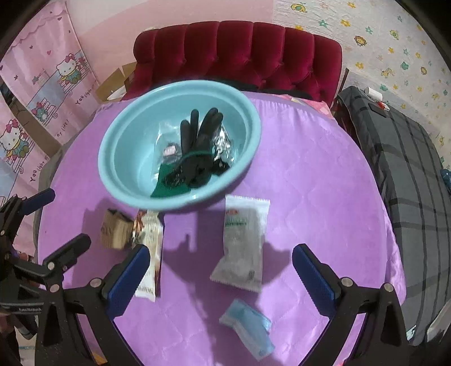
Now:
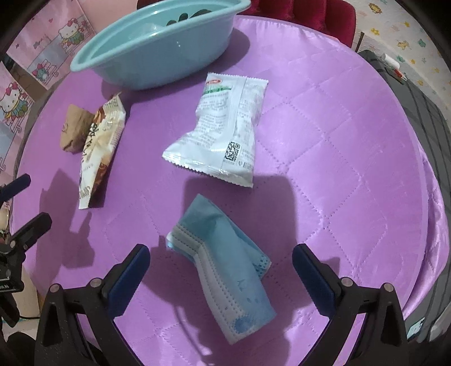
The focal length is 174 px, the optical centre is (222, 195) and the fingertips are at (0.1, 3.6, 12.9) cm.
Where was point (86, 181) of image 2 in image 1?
[149, 284]
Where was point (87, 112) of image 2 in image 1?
[127, 222]
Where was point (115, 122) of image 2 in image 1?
[155, 233]
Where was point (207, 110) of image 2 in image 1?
[232, 242]
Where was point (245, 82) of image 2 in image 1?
[255, 212]
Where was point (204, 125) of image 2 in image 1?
[232, 256]
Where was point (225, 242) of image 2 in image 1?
[248, 318]
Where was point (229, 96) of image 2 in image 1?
[246, 230]
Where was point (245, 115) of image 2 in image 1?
[257, 248]
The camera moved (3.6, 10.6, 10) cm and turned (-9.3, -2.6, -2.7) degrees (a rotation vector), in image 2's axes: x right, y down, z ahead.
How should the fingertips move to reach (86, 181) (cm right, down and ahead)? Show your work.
In image 1: (149, 284)
Lens distortion: too large to triangulate
Estimated depth ≈ 14.4 cm
Right of the camera ≈ -14.5 cm
Down from the camera ≈ -1.4 cm
From the fingertips = (right, down, depth) − fingertips = (-14.5, -1.4, 14.4) − (0.1, 3.6, 12.9) = (-14.6, -5.0, 1.5) cm
Between the fingers? no
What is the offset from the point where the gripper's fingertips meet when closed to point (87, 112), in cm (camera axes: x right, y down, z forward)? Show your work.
In image 1: (127, 222)
Lens distortion: too large to triangulate
Estimated depth ≈ 15.6 cm
Right of the camera ≈ -17.6 cm
Down from the camera ≈ -10.8 cm
From the fingertips = (right, down, depth) − fingertips = (-17.6, -10.8, 15.6) − (0.1, 3.6, 12.9) = (-17.7, -14.4, 2.7) cm
Between the fingers? no
